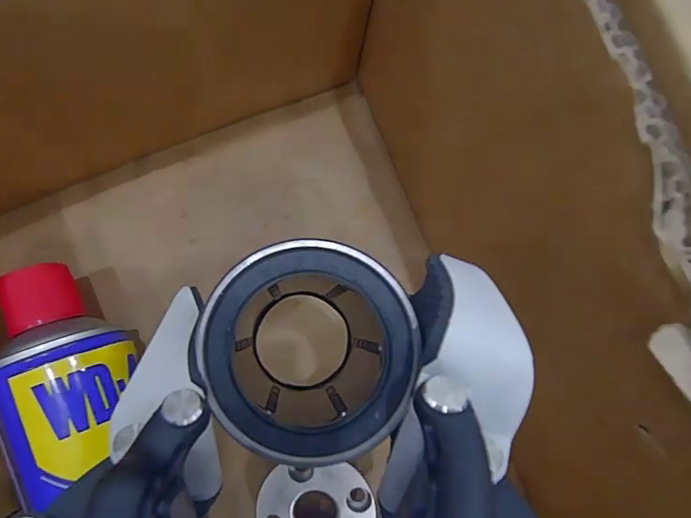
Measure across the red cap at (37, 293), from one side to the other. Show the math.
Real size ≈ 2.7 cm
Opposite edges: (29, 265), (47, 323)
Apparent size = √((47 − 29)² + (323 − 265)²) = 61 px
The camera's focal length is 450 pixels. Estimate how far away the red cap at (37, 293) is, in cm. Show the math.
Depth = focal length × real size / apparent size = 450 × 2.7 / 61 = 19.9 cm
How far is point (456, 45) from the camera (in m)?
0.135
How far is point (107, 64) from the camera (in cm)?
15.4
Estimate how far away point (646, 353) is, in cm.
10.9
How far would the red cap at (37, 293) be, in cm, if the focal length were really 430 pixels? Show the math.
Depth = focal length × real size / apparent size = 430 × 2.7 / 61 = 19.0 cm
